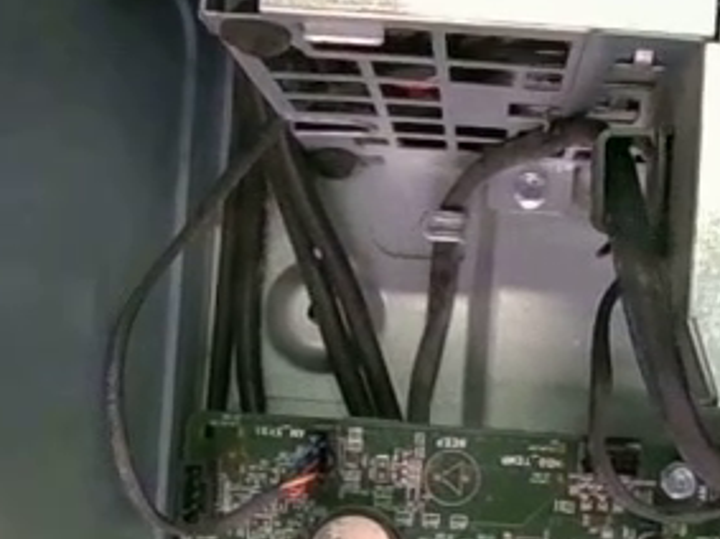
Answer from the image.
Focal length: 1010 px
Prompt: How far away does pixel (115, 36) sit from the point where this was shot?
Response: ~7.3 in

Prompt: Camera-to-pixel (538, 425) range?
Response: ~9.2 in

Prompt: Please report the distance between the lens and pixel (207, 54).
Response: ~9.3 in

